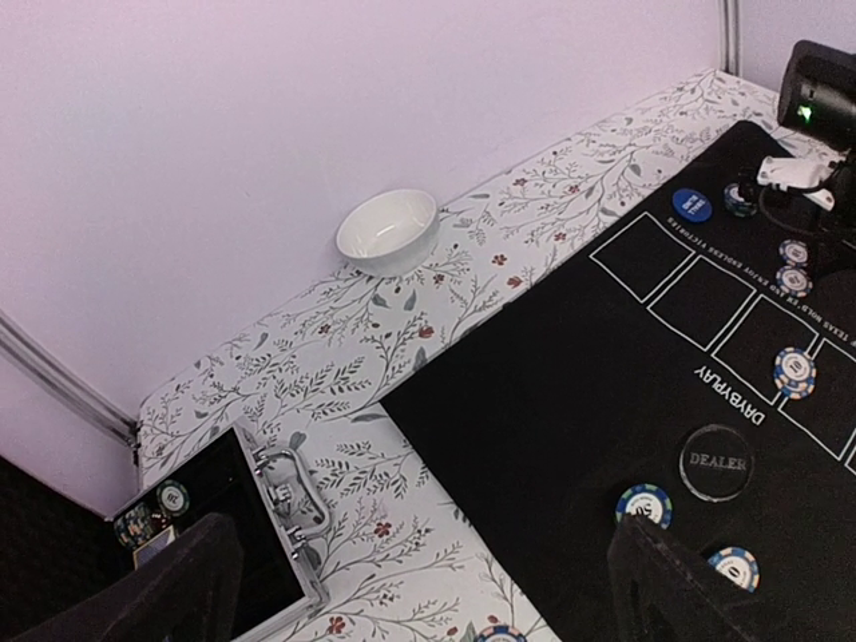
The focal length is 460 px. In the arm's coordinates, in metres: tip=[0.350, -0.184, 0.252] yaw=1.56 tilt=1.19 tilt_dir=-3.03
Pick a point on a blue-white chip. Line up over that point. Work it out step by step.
Blue-white chip: at (736, 562)
Going straight down, the gripper lands at: (527, 610)
Error right in the picture ≈ 0.147 m
Error up in the picture ≈ 0.001 m
Picture right, in the arm's axes = (cos(yaw), sin(yaw)) = (cos(1.56), sin(1.56)) = (0.011, 1.000)
Picture up, in the arm's axes = (-sin(yaw), cos(yaw)) = (-1.000, 0.011)
Move = error right × picture right + error up × picture up = 0.147 × (0.011, 1.000) + 0.001 × (-1.000, 0.011) = (0.001, 0.147) m
Goal = tip + move = (0.350, -0.184) + (0.001, 0.147) = (0.351, -0.037) m
Length of the move = √(0.001² + 0.147²) = 0.147 m
Lined up already (within 0.02 m)? 0.147 ≥ 0.02, so no
